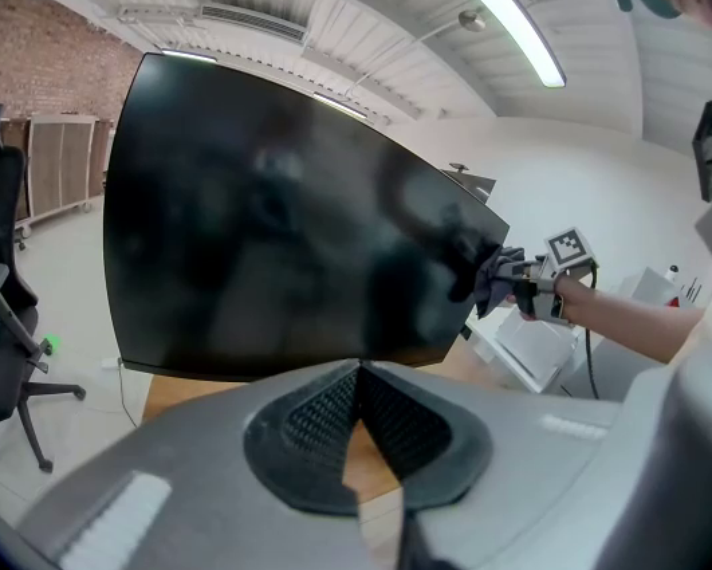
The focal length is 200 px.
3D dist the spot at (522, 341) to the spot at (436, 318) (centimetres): 64.8
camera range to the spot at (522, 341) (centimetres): 68.9
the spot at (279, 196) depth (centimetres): 17.2
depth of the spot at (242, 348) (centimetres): 22.0
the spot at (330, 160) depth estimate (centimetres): 17.6
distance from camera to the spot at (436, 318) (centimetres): 35.6
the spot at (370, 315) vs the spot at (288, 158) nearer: spot at (288, 158)
